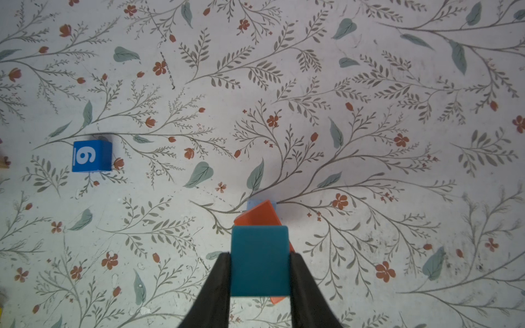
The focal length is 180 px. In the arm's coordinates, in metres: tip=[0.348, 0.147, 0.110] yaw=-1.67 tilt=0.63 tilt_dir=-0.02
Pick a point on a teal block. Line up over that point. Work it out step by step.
Teal block: pixel (260, 261)
Where the gripper would land: (258, 264)
Offset right in the image ≈ 0.002 m
Offset up in the image ≈ 0.004 m
Image right, in the arm's axes = (cos(yaw), sin(yaw)) = (cos(-1.67), sin(-1.67)) = (-0.099, -0.995)
Image up, in the arm's axes = (-sin(yaw), cos(yaw)) = (0.995, -0.099)
Move = offset right * image right + offset up * image up = 0.002 * (-0.099, -0.995) + 0.004 * (0.995, -0.099) = (0.004, -0.002) m
Target = tip + move = (0.348, 0.147) + (0.004, -0.002) = (0.352, 0.145) m
Length of the move = sqrt(0.004^2 + (-0.002)^2) = 0.004 m
Lined up already (within 0.02 m)? 0.004 < 0.02, so yes
